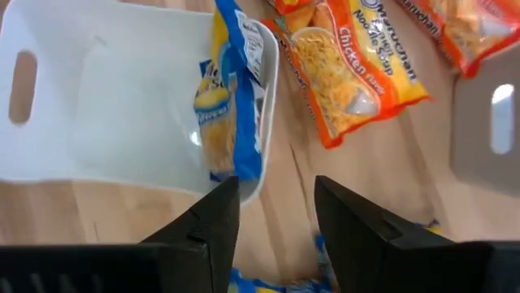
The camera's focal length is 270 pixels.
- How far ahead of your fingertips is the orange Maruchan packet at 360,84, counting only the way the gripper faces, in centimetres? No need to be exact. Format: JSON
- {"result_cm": 15}
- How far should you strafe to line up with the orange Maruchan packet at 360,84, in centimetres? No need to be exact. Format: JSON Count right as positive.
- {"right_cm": 8}
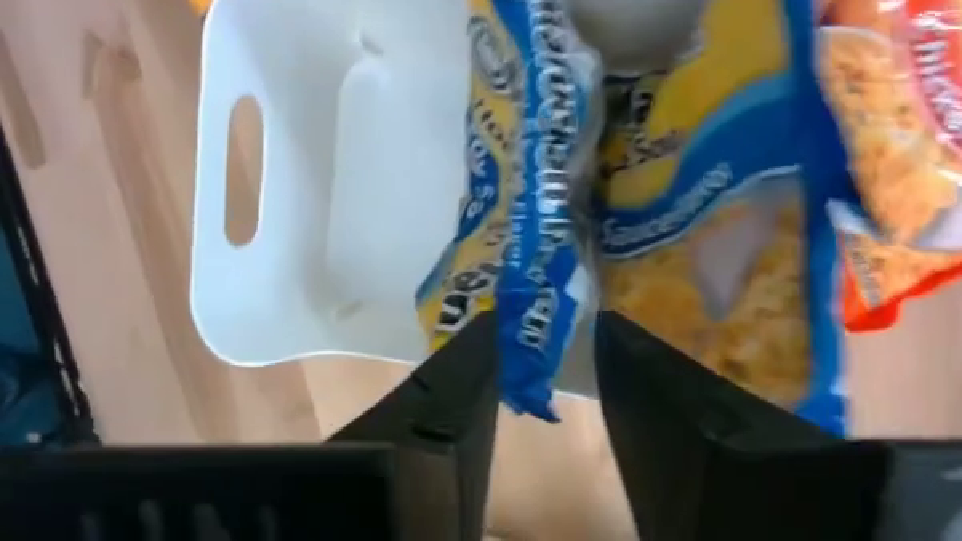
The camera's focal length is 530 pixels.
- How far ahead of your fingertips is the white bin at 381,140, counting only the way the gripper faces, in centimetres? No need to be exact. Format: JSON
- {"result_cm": 15}
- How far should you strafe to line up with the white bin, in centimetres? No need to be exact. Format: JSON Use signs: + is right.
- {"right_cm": -7}
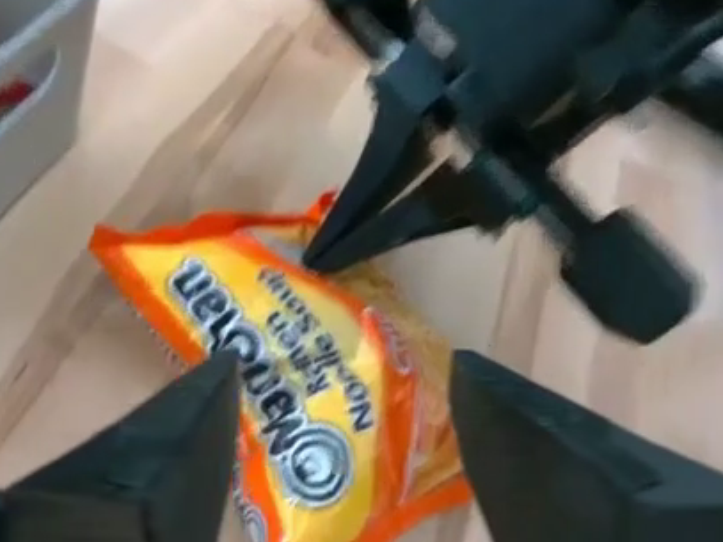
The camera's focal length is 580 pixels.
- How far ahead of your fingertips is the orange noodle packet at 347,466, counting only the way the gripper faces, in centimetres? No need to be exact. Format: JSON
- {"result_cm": 5}
